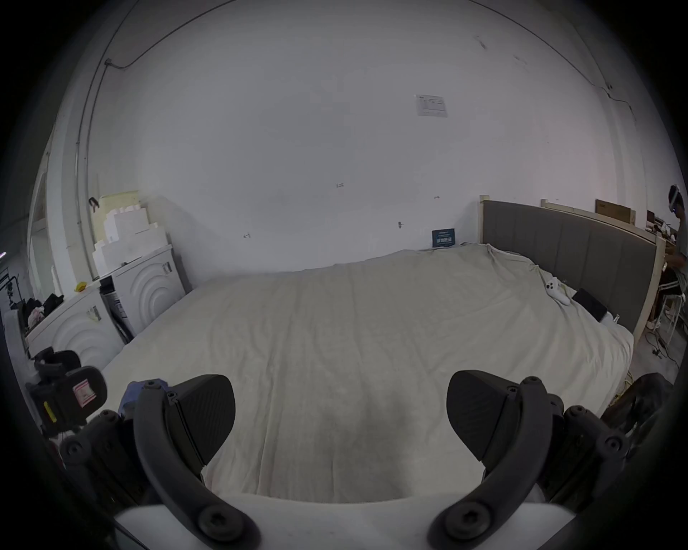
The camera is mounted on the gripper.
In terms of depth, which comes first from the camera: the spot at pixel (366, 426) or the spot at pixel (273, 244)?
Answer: The spot at pixel (366, 426) is nearer.
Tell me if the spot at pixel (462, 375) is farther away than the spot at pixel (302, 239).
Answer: no
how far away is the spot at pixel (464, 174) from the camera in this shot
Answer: Around 111.7cm.
